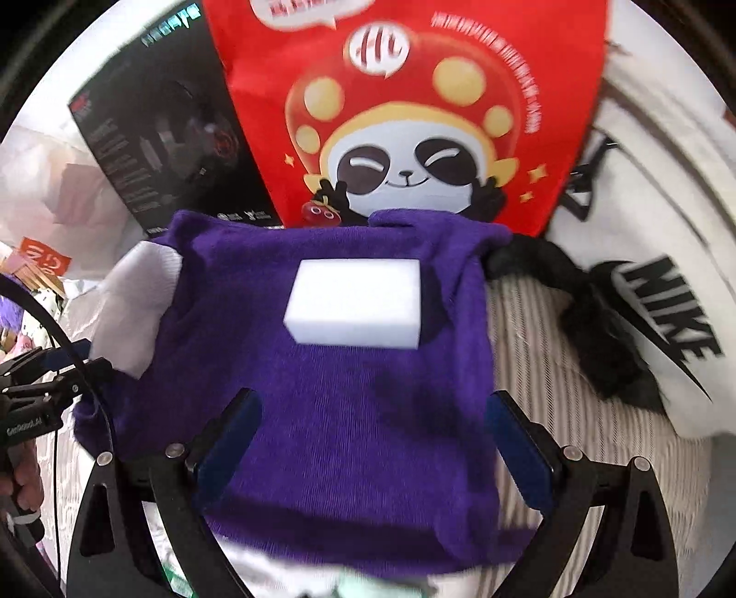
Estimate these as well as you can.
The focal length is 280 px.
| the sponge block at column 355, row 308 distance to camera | 16.4 cm |
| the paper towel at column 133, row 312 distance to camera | 17.4 cm |
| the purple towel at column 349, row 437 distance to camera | 15.8 cm |
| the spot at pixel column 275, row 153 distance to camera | 17.3 cm |
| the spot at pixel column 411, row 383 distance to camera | 16.9 cm |
